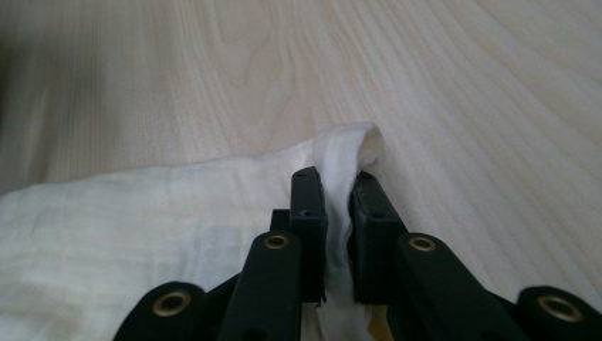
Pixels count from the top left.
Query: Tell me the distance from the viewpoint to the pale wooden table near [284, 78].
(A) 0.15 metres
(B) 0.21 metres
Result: A
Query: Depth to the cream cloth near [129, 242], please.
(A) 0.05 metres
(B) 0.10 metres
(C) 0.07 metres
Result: B
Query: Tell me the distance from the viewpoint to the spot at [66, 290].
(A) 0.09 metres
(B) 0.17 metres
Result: A
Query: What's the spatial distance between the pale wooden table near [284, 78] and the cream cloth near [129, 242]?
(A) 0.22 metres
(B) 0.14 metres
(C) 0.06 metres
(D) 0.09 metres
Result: D
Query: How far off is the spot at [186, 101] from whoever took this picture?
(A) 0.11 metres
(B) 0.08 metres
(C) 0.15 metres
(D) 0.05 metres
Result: C
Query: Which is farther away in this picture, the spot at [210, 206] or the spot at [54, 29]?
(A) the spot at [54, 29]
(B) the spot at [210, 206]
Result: A
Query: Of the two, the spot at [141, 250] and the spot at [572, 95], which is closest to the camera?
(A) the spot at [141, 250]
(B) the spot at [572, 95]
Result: A
